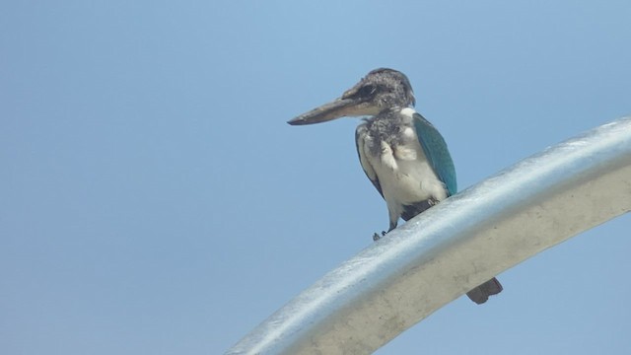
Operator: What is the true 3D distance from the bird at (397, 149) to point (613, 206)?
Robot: My estimate is 56.1 centimetres.
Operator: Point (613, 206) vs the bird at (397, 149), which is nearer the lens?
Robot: That would be point (613, 206).
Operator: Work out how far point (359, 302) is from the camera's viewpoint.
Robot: It's roughly 68.9 centimetres from the lens.
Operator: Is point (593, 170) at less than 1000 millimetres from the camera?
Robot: yes
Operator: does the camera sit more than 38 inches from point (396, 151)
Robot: yes
